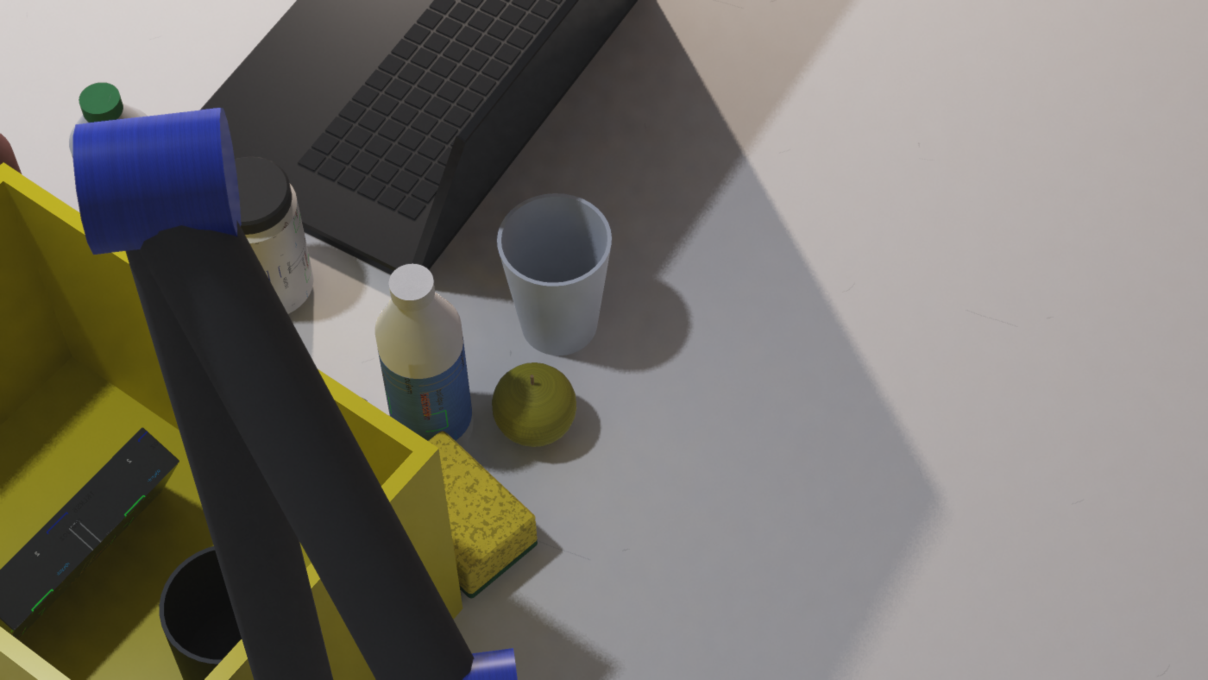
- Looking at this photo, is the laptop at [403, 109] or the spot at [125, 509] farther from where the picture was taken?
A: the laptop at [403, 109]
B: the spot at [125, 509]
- A
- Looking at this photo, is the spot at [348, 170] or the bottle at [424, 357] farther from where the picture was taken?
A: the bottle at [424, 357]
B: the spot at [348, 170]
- B
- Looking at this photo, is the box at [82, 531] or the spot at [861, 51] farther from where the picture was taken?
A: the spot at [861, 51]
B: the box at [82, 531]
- A
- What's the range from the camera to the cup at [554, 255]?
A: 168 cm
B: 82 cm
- A
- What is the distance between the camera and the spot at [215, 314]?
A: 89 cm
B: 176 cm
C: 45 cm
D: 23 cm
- A
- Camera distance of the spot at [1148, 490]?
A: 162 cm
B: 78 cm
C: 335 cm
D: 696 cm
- A
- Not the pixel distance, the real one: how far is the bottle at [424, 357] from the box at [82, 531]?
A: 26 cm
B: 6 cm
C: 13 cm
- A
